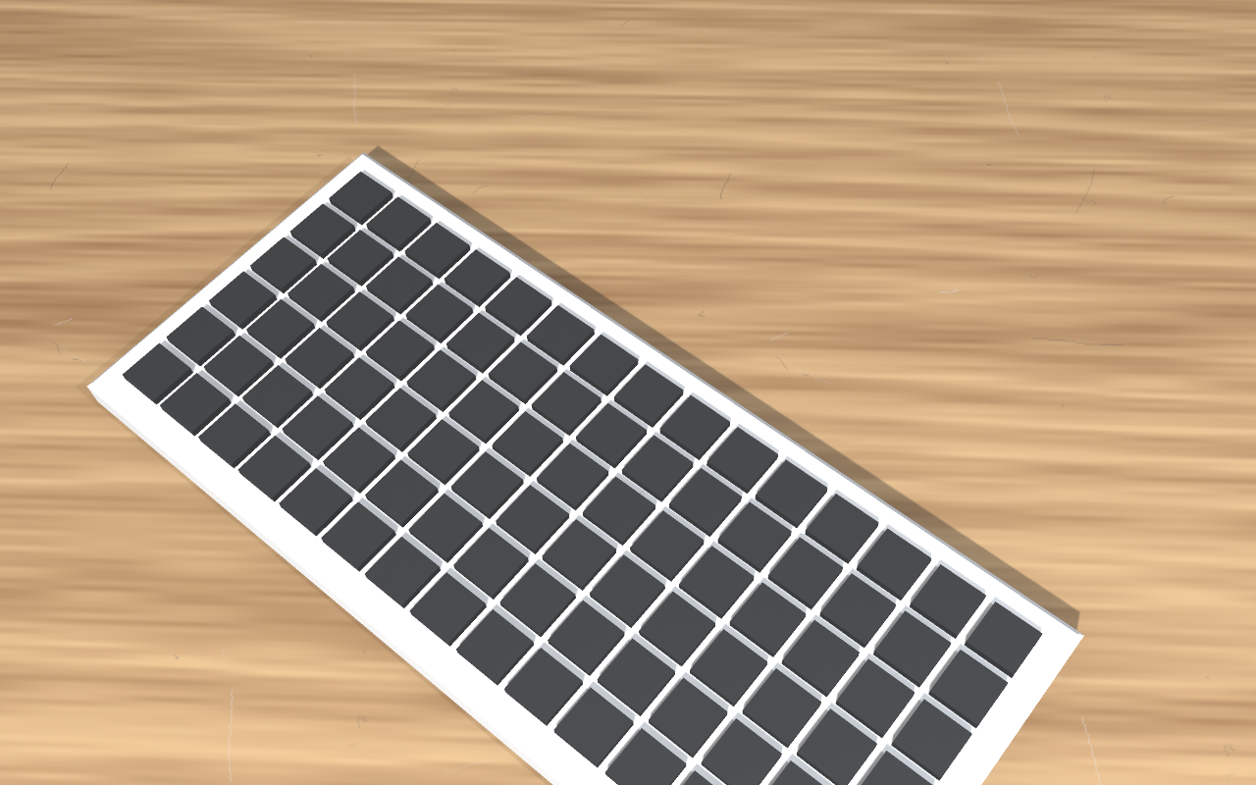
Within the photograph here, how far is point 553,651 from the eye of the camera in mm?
401

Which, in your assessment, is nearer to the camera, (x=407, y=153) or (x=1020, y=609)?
(x=1020, y=609)

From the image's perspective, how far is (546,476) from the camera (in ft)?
1.403

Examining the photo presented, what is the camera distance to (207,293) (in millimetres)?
472

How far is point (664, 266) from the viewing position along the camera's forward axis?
0.489 meters

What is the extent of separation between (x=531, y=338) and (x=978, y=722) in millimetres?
186

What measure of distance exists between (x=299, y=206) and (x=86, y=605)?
157 mm

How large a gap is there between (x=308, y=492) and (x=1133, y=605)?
10.13 inches

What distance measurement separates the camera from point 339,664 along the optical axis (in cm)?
41.5

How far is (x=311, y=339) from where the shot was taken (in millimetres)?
457

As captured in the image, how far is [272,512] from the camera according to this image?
1.401 feet

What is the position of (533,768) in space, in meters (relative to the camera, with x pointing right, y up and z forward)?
(-0.028, -0.110, 0.397)

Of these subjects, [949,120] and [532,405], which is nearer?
[532,405]

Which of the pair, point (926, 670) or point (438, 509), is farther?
point (438, 509)

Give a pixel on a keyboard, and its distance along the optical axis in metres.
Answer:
[573,516], 0.423 metres

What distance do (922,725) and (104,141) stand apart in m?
0.372

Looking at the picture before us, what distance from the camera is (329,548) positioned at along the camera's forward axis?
0.420 metres

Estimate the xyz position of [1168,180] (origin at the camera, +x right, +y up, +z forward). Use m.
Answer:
(0.199, 0.078, 0.504)
